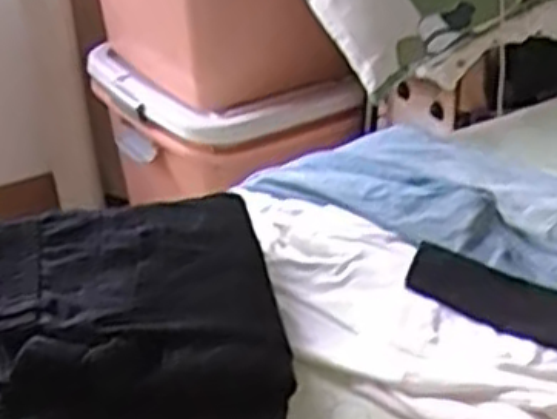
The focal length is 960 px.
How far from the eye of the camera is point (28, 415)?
735mm

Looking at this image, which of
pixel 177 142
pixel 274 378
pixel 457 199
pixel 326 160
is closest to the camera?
pixel 274 378

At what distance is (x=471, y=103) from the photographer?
145.9 cm

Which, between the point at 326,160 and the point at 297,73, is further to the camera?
the point at 297,73

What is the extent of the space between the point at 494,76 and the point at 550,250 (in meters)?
0.525

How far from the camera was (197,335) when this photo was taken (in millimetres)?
783

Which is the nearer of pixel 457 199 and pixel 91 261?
pixel 91 261

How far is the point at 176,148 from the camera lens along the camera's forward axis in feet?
5.380

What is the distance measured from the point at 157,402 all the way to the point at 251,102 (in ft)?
3.219

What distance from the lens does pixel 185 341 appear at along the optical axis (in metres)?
0.778

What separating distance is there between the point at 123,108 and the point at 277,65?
313 millimetres

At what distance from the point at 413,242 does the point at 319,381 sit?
19.8 centimetres

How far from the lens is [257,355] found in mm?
792

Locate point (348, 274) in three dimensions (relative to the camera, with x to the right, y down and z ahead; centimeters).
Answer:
(6.8, 6.4, 94.7)

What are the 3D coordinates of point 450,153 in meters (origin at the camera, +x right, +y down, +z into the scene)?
(0.206, -0.067, 1.161)

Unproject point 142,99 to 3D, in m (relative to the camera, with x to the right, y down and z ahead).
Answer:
(-0.252, -0.203, 1.777)

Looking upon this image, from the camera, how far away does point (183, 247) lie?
0.871 m

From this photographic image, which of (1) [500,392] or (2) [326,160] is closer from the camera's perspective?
(1) [500,392]

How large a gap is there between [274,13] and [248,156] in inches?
9.94

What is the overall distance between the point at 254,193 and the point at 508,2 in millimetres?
500

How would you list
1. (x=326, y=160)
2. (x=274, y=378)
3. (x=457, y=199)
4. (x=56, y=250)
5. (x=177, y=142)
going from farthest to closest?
(x=177, y=142)
(x=326, y=160)
(x=457, y=199)
(x=56, y=250)
(x=274, y=378)

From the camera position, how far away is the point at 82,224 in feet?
2.948

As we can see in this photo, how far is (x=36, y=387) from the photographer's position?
0.743 m
